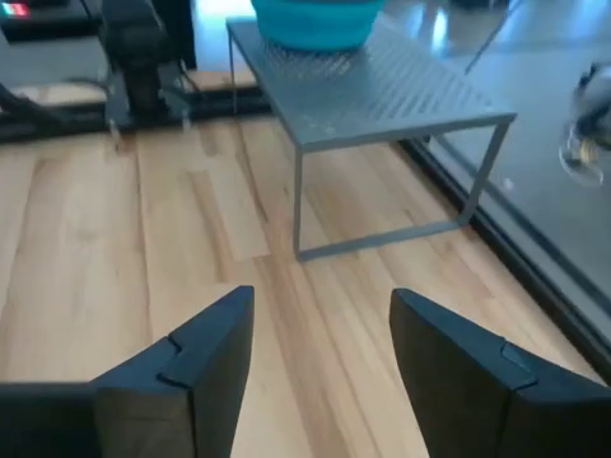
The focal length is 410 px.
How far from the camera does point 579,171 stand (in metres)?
2.144

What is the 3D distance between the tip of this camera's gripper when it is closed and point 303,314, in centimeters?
30.9

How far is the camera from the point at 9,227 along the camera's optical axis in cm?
46.7

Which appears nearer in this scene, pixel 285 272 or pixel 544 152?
pixel 285 272

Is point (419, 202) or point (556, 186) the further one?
point (556, 186)

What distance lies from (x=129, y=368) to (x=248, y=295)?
3.9 cm

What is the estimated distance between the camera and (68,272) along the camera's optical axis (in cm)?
42.7

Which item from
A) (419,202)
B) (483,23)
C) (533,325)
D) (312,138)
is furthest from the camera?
(483,23)

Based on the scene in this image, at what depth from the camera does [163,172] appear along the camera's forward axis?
22.01 inches

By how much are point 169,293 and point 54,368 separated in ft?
0.392

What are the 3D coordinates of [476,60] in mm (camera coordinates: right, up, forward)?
(1282, 1265, 3128)

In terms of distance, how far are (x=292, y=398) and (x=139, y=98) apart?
490 mm

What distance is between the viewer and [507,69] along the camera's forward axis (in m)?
3.057

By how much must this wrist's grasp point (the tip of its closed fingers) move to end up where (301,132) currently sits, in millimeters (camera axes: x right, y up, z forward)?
(-11, 104, 255)

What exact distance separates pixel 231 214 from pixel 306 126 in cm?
17.9

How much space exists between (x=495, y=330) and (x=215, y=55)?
738mm

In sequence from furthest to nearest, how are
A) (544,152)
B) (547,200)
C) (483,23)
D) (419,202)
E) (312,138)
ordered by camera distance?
(483,23), (544,152), (547,200), (419,202), (312,138)

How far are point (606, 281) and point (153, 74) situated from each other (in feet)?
5.809

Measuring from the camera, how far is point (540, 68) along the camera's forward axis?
3099 mm

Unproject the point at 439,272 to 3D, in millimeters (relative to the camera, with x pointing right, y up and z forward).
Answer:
(149, -49, 463)

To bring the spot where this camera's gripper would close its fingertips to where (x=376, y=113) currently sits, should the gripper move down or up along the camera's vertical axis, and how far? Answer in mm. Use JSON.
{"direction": "up", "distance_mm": 129}

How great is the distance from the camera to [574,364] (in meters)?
0.394

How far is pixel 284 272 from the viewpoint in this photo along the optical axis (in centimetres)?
44.7

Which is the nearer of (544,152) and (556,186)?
(556,186)

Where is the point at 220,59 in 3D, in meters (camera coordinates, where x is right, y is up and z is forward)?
(-0.174, 0.348, 0.838)

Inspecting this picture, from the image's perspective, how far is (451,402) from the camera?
7.5 cm

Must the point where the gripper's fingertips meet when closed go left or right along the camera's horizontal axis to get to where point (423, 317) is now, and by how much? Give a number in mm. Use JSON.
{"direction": "right", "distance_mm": 17}
